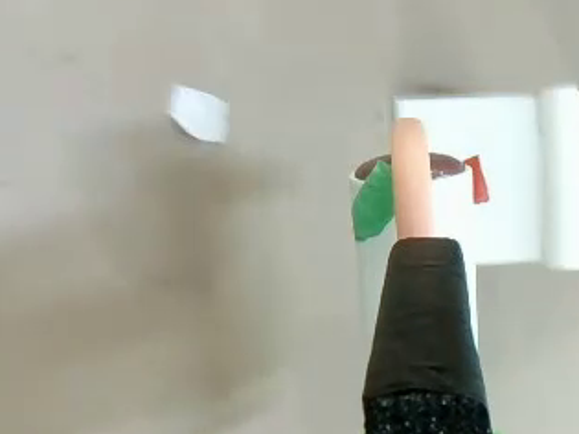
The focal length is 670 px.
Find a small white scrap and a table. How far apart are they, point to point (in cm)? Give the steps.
Small white scrap: pixel (197, 113), depth ~ 28.5 cm
Table: pixel (30, 232), depth ~ 22.7 cm
Difference in the image plane ~ 7.5 cm
Depth difference = 28.5 - 22.7 = 5.8 cm
Distance = sqrt(difference in the image plane**2 + depth difference**2) = sqrt(7.5**2 + 5.8**2) = 9.5 cm
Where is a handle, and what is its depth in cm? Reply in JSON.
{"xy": [412, 168], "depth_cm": 19.1}
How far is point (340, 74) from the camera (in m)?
0.356
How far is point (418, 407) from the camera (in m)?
0.099
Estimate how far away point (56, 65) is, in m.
0.229
